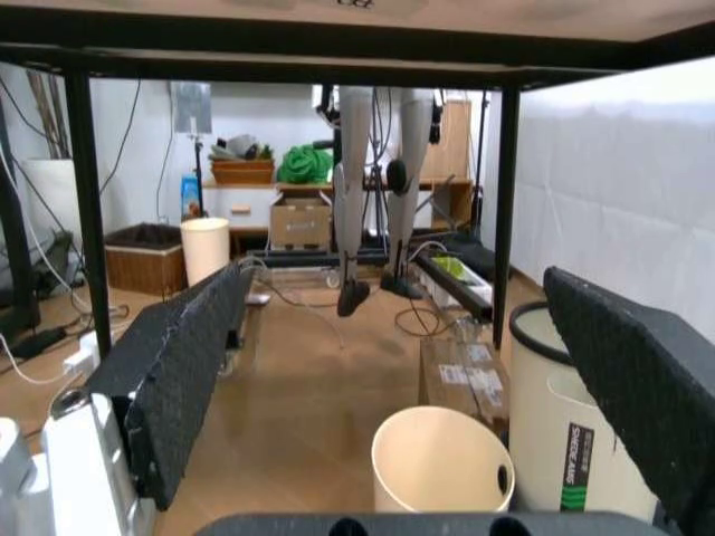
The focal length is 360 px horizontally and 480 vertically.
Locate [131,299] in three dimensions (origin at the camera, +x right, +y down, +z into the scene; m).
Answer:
(-1.106, 0.098, 1.790)

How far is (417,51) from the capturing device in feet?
2.06

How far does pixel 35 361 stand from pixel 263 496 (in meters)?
1.06

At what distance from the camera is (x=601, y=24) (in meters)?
0.56

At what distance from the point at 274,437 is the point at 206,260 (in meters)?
1.04

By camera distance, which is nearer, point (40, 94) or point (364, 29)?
point (364, 29)

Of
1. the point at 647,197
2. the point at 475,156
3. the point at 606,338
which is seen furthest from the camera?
the point at 475,156

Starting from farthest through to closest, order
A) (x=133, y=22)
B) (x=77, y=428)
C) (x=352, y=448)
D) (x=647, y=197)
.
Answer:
1. (x=647, y=197)
2. (x=352, y=448)
3. (x=133, y=22)
4. (x=77, y=428)

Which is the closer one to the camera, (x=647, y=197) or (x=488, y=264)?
(x=647, y=197)

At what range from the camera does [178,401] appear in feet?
0.28

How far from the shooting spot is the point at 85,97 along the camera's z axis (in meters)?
0.85

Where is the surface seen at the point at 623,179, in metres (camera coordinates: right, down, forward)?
(1.013, -0.265, 1.336)

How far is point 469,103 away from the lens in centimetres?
241.8

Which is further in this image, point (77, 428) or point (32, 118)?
point (32, 118)

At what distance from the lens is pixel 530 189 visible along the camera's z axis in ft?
6.24

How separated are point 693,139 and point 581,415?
1109 millimetres

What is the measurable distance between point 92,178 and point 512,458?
3.361 ft

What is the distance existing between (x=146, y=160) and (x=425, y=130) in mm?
2029

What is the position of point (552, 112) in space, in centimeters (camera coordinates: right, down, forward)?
(94.9, -57.7, 170.7)

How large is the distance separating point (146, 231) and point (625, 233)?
233.7 cm

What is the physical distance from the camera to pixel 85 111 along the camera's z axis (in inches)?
33.40

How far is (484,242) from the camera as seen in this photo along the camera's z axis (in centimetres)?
240.7

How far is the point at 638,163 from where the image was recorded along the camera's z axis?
4.198ft
